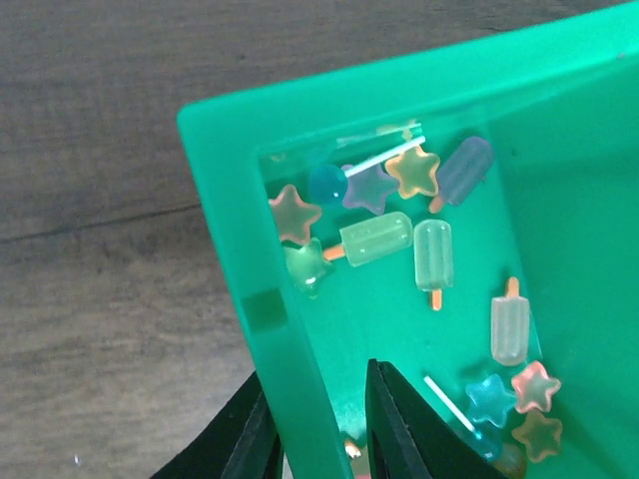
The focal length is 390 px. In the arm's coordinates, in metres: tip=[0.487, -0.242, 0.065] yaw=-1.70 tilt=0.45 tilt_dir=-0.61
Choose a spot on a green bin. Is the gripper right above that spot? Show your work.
Green bin: at (469, 84)
Where the gripper would land: (326, 385)
Offset right in the image ≈ 0.024 m
Offset up in the image ≈ 0.066 m
Image right, in the arm's axes = (cos(yaw), sin(yaw)) = (cos(-1.70), sin(-1.70)) = (-0.129, -0.992)
Image up, in the arm's axes = (-sin(yaw), cos(yaw)) = (0.992, -0.129)
Move = offset right × image right + offset up × image up = 0.024 × (-0.129, -0.992) + 0.066 × (0.992, -0.129) = (0.062, -0.032) m
Goal = tip + move = (0.487, -0.242) + (0.062, -0.032) = (0.549, -0.274) m
Length of the move = √(0.062² + (-0.032)²) = 0.070 m
Lined up (within 0.02 m)? 0.070 ≥ 0.02, so no
